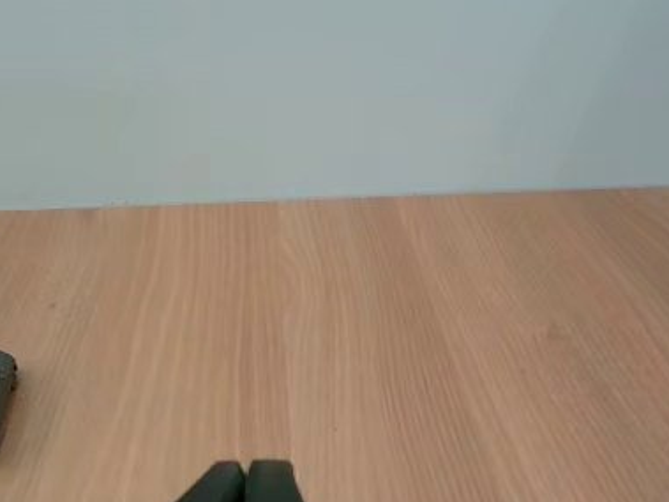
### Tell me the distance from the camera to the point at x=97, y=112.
roughly 17.6 inches

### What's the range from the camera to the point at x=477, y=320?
roughly 14.5 inches

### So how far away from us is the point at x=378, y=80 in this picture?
roughly 17.9 inches

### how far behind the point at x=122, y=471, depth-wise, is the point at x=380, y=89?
roughly 7.1 inches

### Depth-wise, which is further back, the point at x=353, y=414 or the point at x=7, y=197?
the point at x=7, y=197

